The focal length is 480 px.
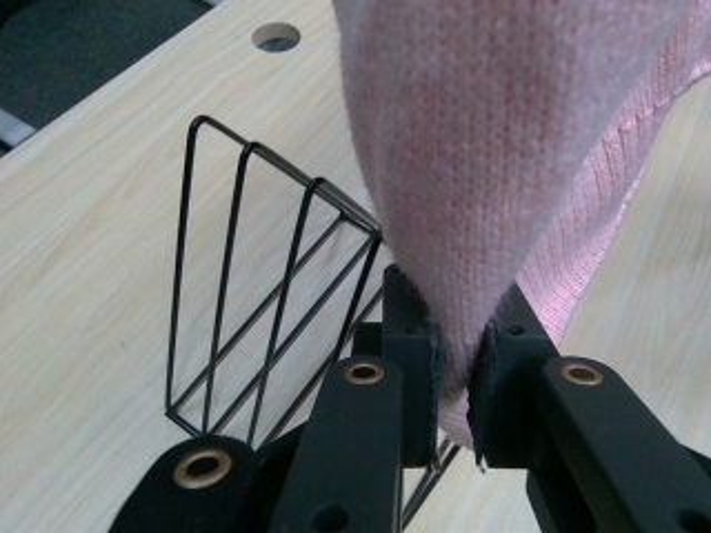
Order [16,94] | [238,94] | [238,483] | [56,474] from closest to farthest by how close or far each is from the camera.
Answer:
[238,483], [56,474], [238,94], [16,94]

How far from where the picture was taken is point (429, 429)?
82mm

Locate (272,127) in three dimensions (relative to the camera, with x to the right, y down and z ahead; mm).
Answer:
(-74, -126, 445)

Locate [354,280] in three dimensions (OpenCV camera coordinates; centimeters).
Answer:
(0.0, 1.1, 36.7)

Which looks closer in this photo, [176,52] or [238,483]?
[238,483]

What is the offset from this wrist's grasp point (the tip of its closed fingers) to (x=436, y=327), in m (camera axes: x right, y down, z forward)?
(-0.005, 0.004, -0.026)

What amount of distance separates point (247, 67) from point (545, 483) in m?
0.49

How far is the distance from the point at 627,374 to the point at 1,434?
41.4 cm

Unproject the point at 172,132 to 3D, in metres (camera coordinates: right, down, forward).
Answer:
(-0.161, -0.119, 0.443)

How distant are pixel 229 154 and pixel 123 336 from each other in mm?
175

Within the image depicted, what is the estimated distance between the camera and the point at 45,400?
329 mm

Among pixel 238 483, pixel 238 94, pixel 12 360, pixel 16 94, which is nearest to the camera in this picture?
pixel 238 483

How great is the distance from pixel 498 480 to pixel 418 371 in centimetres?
25.7

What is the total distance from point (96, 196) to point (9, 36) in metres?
1.61

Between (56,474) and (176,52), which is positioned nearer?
(56,474)

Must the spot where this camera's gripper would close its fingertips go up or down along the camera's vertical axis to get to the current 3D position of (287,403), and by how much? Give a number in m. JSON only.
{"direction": "down", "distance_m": 0.083}

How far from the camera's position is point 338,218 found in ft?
1.28

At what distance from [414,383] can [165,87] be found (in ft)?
1.54

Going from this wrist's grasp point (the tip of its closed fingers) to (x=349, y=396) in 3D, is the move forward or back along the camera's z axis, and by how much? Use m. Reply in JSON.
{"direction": "back", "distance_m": 0.044}

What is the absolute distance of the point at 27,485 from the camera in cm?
30.5

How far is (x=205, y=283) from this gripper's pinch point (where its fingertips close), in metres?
0.29

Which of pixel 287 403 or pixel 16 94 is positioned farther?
pixel 16 94

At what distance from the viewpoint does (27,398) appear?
33.0 centimetres

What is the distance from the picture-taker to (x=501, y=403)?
0.254ft

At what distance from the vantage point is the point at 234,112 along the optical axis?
0.45 m

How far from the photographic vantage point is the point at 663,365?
0.33 meters

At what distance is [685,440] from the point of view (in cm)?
30.2
